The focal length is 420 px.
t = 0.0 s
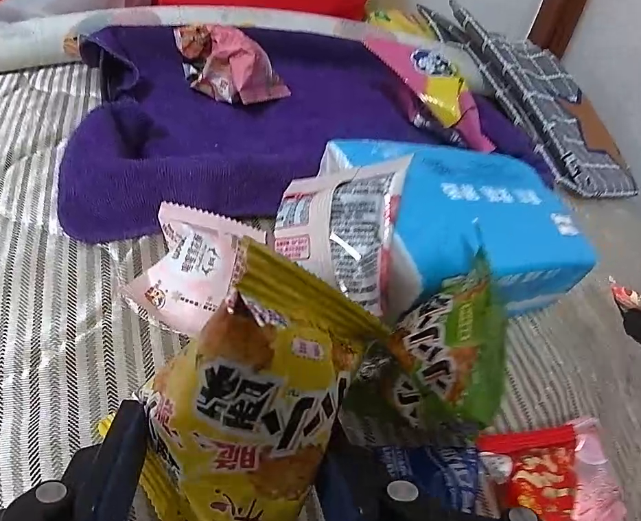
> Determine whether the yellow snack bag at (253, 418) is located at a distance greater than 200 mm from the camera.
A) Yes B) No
B) No
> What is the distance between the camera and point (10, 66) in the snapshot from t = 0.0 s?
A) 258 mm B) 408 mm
A) 258 mm
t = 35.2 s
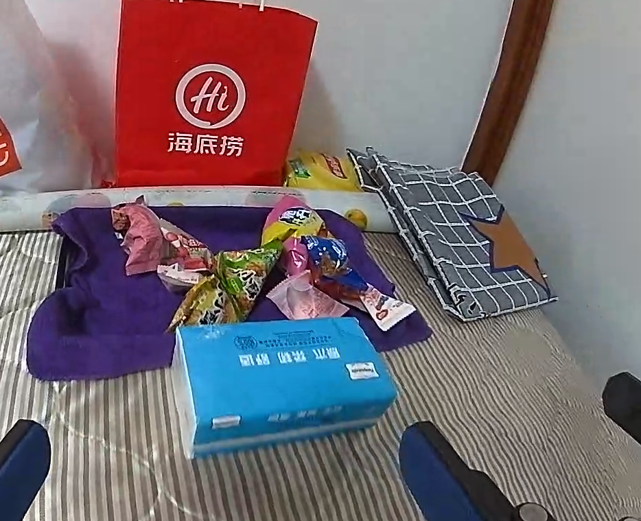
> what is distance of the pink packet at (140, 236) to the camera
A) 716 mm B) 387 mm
B) 387 mm
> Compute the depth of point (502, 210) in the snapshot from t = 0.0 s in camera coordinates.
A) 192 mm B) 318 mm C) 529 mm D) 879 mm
A) 192 mm
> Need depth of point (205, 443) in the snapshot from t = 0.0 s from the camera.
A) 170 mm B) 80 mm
B) 80 mm
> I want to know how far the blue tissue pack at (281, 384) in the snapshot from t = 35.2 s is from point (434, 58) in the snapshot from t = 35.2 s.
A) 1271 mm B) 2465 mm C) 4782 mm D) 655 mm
D) 655 mm
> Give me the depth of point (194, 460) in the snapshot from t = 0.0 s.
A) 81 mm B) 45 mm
A) 81 mm
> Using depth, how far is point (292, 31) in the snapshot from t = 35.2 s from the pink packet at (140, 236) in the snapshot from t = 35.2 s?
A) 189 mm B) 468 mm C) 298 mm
C) 298 mm
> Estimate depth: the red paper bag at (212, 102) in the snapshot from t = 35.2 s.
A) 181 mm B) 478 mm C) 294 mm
B) 478 mm
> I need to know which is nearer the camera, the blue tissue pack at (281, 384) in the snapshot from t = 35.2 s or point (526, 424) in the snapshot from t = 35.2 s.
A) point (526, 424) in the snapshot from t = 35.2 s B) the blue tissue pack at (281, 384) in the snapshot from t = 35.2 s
B) the blue tissue pack at (281, 384) in the snapshot from t = 35.2 s
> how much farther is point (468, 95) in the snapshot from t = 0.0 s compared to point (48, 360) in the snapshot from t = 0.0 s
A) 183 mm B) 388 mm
A) 183 mm
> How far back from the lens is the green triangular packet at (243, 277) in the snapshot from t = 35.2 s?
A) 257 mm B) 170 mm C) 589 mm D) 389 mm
D) 389 mm
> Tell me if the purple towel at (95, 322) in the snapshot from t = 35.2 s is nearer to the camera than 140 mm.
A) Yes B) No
B) No
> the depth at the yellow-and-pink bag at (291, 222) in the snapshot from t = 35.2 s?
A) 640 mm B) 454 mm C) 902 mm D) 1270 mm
B) 454 mm
